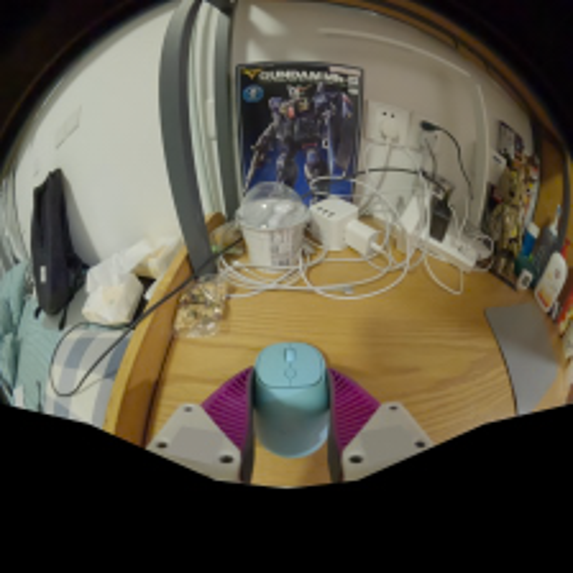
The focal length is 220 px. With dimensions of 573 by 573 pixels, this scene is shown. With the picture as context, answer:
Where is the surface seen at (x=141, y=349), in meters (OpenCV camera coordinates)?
(-0.143, 0.062, 0.180)

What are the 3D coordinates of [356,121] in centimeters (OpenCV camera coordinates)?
(10.7, -25.1, 26.0)

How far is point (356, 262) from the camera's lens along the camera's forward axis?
12.82 inches

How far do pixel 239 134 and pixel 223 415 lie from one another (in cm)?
35.7

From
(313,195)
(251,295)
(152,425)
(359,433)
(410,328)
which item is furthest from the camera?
(313,195)

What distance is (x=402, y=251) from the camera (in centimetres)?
33.3

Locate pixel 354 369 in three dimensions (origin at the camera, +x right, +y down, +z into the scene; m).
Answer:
(0.067, 0.084, 0.206)

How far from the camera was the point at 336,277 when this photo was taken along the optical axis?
30.2 centimetres

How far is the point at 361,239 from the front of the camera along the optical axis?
0.31 meters

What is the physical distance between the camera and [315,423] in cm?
13.0

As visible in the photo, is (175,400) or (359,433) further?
(175,400)

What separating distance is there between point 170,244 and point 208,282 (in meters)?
0.25

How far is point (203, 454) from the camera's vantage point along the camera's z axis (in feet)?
0.21

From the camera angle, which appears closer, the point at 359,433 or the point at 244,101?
the point at 359,433

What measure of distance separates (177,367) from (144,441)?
0.320 feet

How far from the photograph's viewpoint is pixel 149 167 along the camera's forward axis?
0.38 m

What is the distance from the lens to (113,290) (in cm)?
34.5

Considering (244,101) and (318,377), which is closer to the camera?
(318,377)

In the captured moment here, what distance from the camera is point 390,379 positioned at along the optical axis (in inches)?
7.62

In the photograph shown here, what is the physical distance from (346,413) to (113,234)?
719 millimetres

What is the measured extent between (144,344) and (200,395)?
0.08m

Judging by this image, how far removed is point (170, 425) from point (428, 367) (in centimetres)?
24.3

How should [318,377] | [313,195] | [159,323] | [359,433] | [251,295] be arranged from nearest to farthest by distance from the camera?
[359,433] < [318,377] < [159,323] < [251,295] < [313,195]
